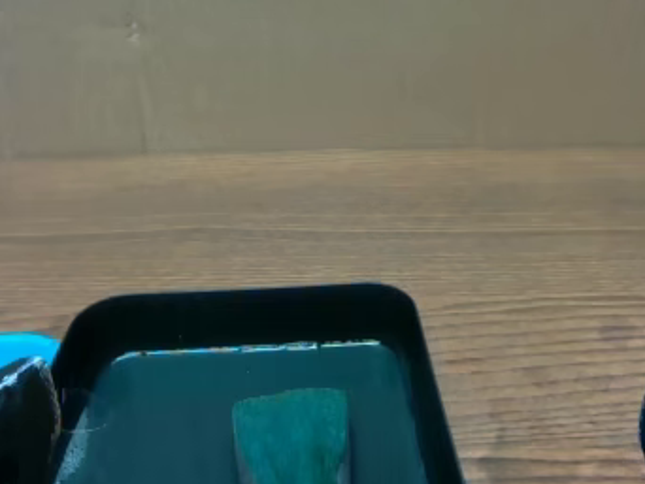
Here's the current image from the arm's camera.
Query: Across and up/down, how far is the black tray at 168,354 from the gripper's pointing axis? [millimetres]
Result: To line the gripper up with the black tray at 168,354 in its own frame, it should move 105 mm left and 178 mm down.
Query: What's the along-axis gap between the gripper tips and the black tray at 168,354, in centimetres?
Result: 20.8 cm ahead.
